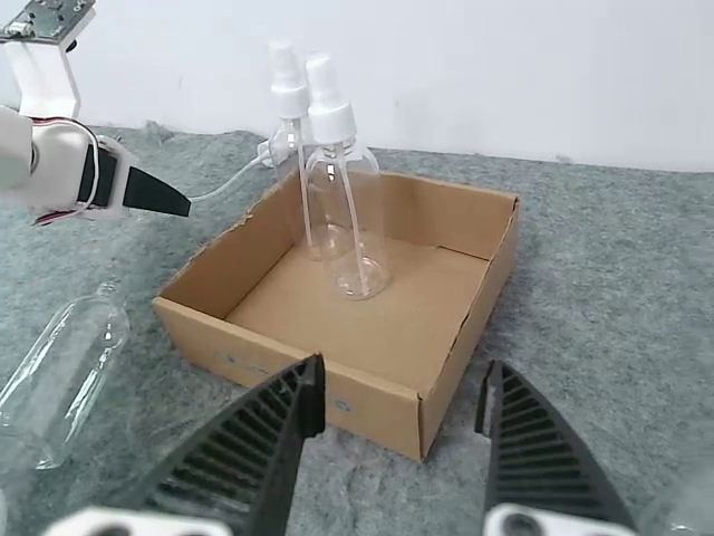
closest to lens, the spot at pixel (136, 72) or the spot at pixel (548, 118): the spot at pixel (548, 118)
the spot at pixel (304, 258) → the spot at pixel (228, 453) length: 367 mm
closer one (the spot at pixel (304, 258), the spot at pixel (228, 453)): the spot at pixel (228, 453)
closest between the spot at pixel (228, 98) and the spot at pixel (644, 191): the spot at pixel (644, 191)
camera depth of the spot at pixel (308, 266): 447 mm
spatial distance the spot at pixel (228, 98) to the spot at pixel (548, 118): 381 mm
